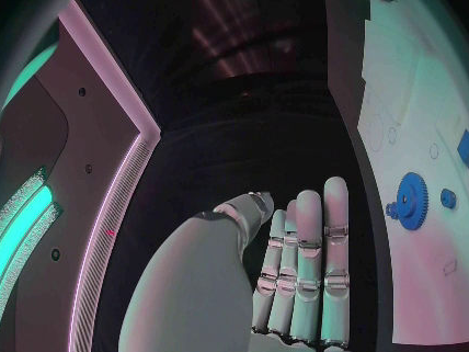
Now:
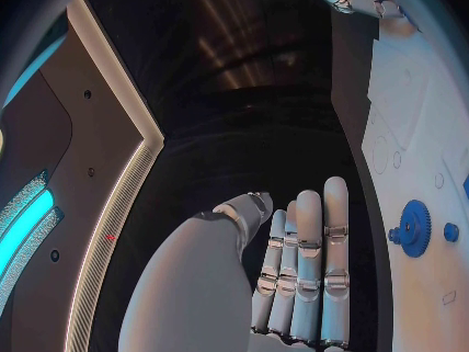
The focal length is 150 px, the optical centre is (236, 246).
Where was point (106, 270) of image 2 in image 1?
[107, 265]
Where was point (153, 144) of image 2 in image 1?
[150, 137]
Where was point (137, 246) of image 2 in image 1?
[137, 239]
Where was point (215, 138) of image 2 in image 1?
[212, 128]
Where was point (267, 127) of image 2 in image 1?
[264, 115]
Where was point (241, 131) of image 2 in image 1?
[238, 119]
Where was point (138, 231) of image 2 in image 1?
[137, 225]
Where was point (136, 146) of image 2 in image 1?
[132, 140]
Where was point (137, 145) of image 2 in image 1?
[134, 138]
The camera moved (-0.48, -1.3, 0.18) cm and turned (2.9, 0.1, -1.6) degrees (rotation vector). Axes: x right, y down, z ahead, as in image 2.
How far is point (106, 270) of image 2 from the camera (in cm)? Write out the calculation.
Same point in image 1: (107, 265)
Lens distortion: too large to triangulate
Depth ~ 114.0 cm
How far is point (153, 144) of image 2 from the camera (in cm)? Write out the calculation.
Same point in image 1: (150, 137)
Lens distortion: too large to triangulate
Depth ~ 145.3 cm
